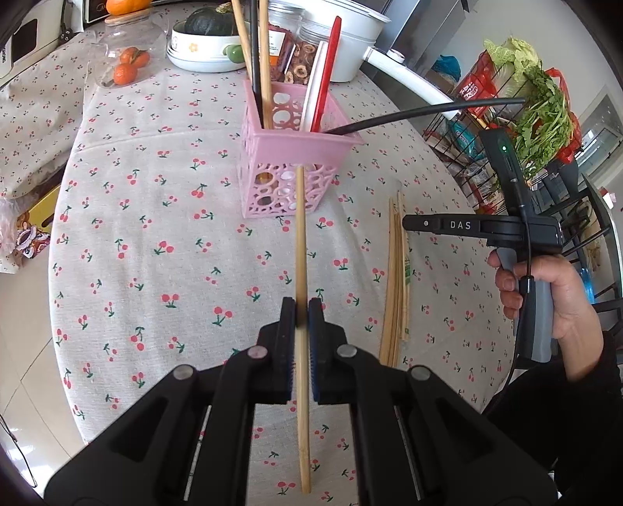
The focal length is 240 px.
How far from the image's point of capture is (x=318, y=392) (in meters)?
0.07

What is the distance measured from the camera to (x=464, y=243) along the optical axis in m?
0.30

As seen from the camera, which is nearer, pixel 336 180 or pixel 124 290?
pixel 124 290

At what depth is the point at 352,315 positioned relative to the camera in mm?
200

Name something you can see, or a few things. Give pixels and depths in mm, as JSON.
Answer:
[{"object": "single wooden chopstick", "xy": [301, 249], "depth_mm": 140}, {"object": "pink basket", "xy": [292, 164], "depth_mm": 163}]

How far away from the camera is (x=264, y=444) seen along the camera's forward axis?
13.0 cm

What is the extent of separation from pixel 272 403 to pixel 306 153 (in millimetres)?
145

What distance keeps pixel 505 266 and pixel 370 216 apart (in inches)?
6.15

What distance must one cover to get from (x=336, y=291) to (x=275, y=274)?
5.5 centimetres

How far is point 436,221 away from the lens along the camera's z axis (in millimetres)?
188

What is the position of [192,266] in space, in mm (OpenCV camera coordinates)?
(-87, 17, 178)

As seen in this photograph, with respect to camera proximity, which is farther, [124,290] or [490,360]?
[490,360]

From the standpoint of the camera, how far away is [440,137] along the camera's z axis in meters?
0.52

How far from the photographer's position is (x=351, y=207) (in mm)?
257

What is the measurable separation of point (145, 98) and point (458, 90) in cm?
63.0

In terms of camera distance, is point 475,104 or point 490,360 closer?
point 475,104

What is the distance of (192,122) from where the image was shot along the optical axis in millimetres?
242

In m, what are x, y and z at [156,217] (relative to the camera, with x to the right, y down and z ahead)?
(-0.128, -0.024, 0.185)
